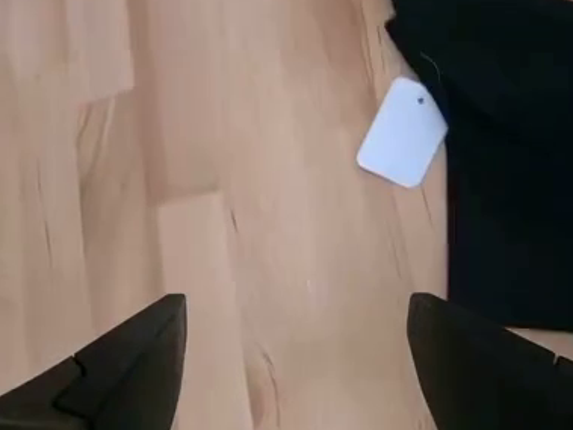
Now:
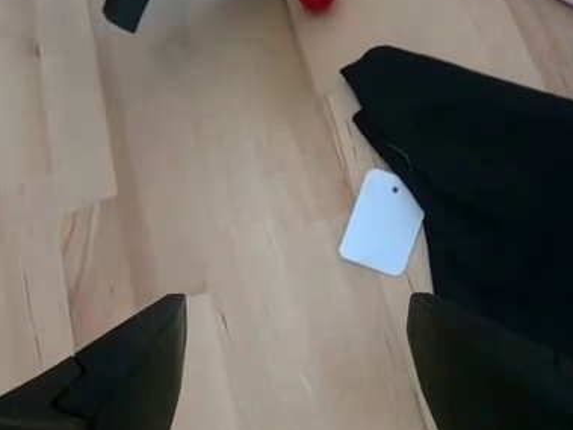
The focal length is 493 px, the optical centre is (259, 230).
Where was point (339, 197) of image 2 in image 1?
[362, 104]
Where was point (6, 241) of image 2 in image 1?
[20, 128]
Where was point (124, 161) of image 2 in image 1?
[144, 54]
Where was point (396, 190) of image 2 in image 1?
[422, 100]
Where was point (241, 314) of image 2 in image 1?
[251, 215]
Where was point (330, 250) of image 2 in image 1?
[347, 157]
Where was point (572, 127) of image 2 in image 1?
out of view
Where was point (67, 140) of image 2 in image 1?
[86, 28]
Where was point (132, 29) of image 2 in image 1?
out of view
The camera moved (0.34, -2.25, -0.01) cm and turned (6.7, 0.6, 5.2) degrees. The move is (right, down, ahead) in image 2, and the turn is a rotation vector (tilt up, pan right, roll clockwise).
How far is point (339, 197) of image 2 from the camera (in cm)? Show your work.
Match in image 1: (362, 104)
Lens distortion: small
Without the rotation = (362, 104) rotated by (-6.7, -0.6, -5.2) degrees = (345, 156)
Disparity in y = 156 - 197 = -41 px
Pixels from centre = 156 - 230 = -74 px
Depth = (focal length · move down - pixels from centre · move ahead) / disparity = (493 · (-2.25) - (-74) · (-0.01)) / (-41) = (-1109.25 - 0.74) / (-41) = -1109.99 / (-41) = 27.1 cm
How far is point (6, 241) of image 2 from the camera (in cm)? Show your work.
Match in image 1: (20, 128)
Lens distortion: small
Without the rotation = (20, 128) rotated by (-6.7, -0.6, -5.2) degrees = (12, 208)
Disparity in y = 208 - 241 = -33 px
Pixels from centre = 208 - 230 = -22 px
Depth = (focal length · move down - pixels from centre · move ahead) / disparity = (493 · (-2.25) - (-22) · (-0.01)) / (-33) = (-1109.25 - 0.22) / (-33) = -1109.47 / (-33) = 33.6 cm
